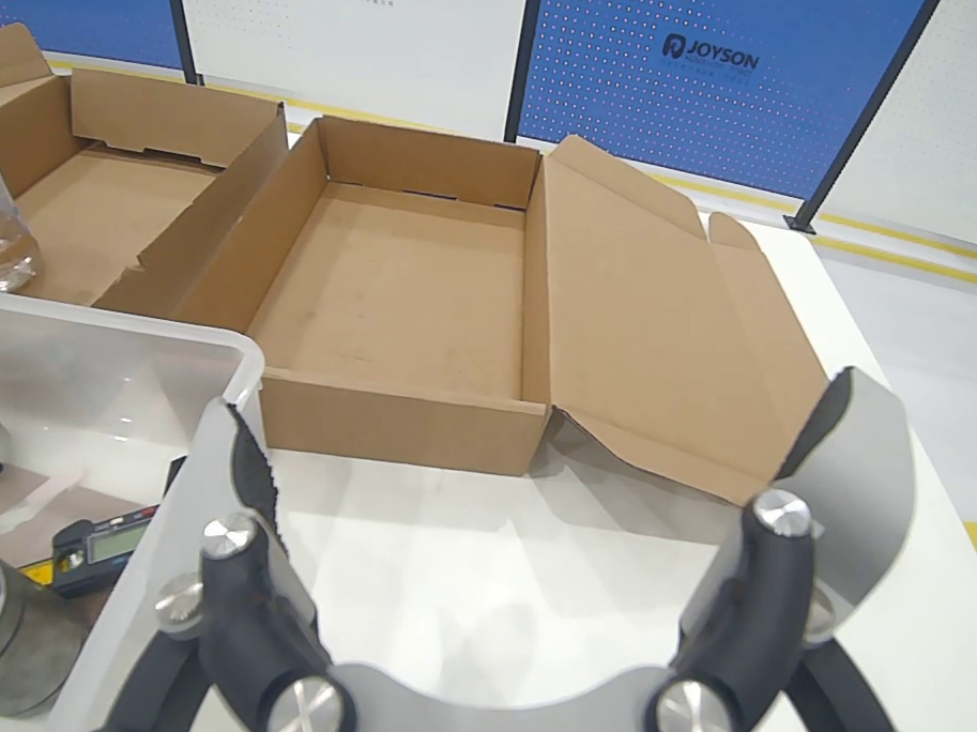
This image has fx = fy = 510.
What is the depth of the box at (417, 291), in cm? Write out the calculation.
Real span ≈ 52.0 cm
Edge pixels: (142, 258), (805, 338)
Apparent span = √((805 - 142)² + (338 - 258)²) = 668 px
Distance from the camera = focal length × real span / apparent span = 510 × 52.0 / 668 = 39.7 cm
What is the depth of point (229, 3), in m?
2.06
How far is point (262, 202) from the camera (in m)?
0.37
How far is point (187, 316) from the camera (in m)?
0.29
